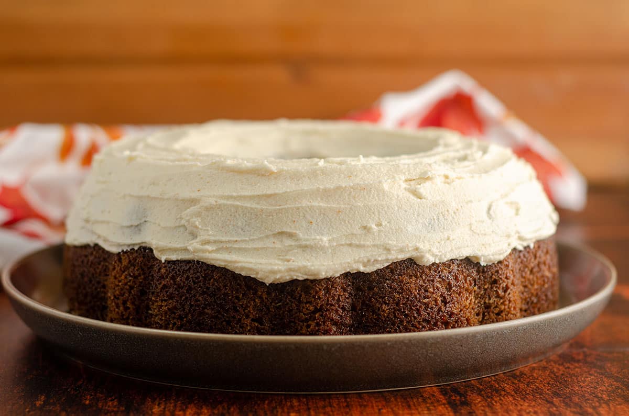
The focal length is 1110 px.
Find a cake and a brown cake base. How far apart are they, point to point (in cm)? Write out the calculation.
Cake: pixel (308, 229), depth ~ 53.8 cm
Brown cake base: pixel (309, 300), depth ~ 53.9 cm
Offset in the image plane ~ 3.5 cm
Depth offset = 53.9 - 53.8 = 0.1 cm
Straight-line distance = sqrt(offset in the image plane**2 + depth offset**2) = sqrt(3.5**2 + 0.1**2) = 3.5 cm
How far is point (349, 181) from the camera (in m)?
0.55
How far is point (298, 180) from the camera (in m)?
0.55
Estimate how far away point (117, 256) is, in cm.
58.2
